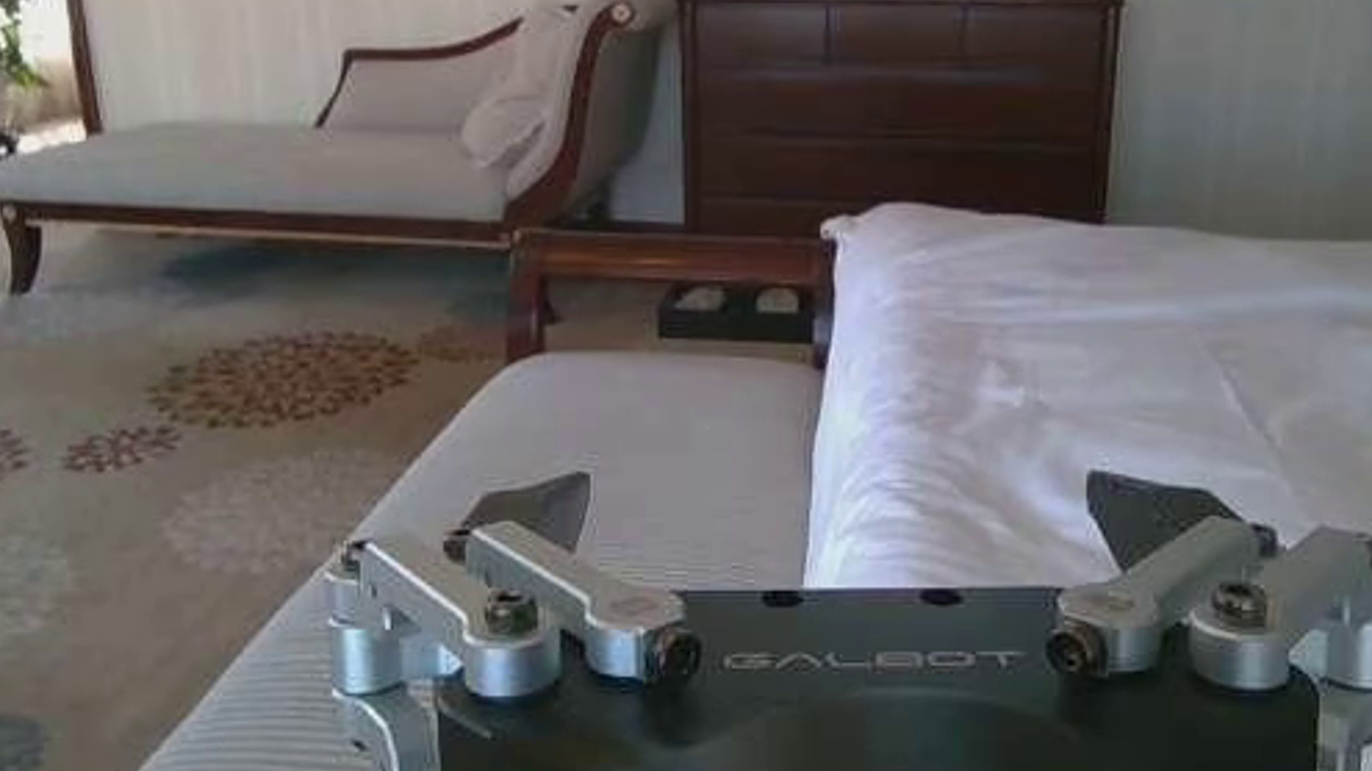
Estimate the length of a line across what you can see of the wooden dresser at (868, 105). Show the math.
Actual span: about 114.8 cm
Edge pixels: (686, 105), (1110, 105)
Span in pixels = 1110 - 686 = 424 px
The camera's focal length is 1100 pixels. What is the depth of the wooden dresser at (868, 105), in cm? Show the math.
Depth = focal length * actual span / span in pixels = 1100 * 114.8 / 424 = 297.8 cm
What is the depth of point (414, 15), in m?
3.538
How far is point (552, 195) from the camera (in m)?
2.873
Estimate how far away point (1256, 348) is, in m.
1.042
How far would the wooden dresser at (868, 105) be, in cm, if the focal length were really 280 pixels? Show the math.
Depth = focal length * actual span / span in pixels = 280 * 114.8 / 424 = 75.8 cm
